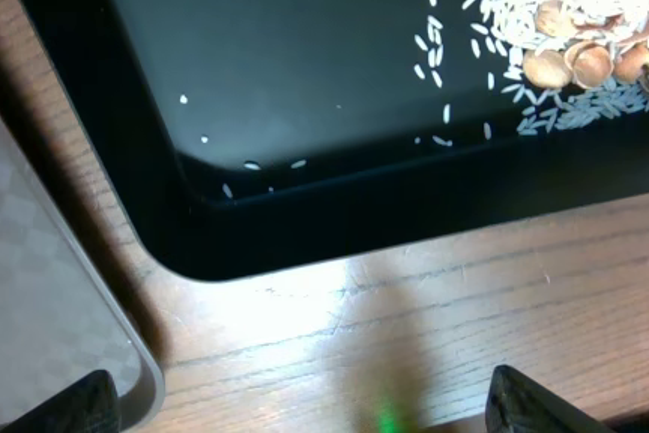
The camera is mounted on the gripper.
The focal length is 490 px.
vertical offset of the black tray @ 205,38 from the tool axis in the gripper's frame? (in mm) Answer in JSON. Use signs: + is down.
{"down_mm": -62}
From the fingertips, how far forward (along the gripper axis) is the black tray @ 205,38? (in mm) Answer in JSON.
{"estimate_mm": 111}
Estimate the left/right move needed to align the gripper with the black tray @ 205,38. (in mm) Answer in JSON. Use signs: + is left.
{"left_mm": 31}
